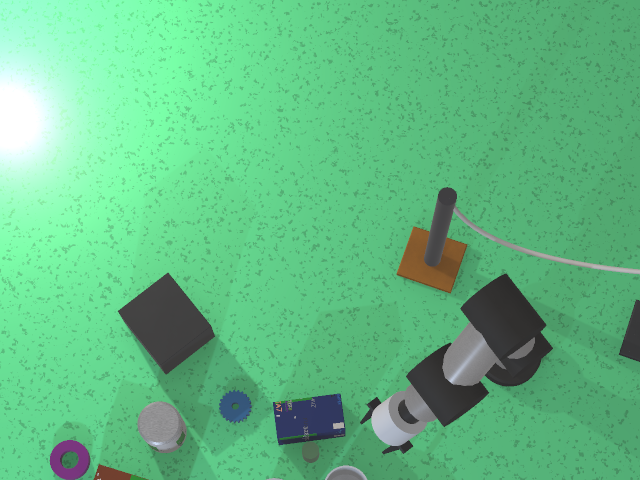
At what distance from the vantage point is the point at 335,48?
291.4 centimetres

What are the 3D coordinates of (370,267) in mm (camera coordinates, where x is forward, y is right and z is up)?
(2800, 91, -49)

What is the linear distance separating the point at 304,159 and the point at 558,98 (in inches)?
19.09

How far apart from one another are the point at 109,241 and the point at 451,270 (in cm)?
61.9

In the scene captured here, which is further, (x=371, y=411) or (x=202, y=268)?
(x=202, y=268)

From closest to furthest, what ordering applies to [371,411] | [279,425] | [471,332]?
[471,332]
[371,411]
[279,425]

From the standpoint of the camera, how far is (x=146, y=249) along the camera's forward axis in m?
2.81

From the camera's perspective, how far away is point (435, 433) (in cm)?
272.0

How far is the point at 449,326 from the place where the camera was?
2771 millimetres

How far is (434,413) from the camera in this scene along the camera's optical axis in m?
2.29

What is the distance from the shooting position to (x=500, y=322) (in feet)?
7.19

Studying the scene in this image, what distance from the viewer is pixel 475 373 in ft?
7.40

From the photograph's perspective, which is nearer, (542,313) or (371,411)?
(371,411)

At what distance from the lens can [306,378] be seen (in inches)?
108.17

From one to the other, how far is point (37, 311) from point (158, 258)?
0.23 metres

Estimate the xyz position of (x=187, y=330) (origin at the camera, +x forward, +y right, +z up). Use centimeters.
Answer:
(268.0, -22.8, -15.6)

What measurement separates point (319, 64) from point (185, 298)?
53.1 centimetres
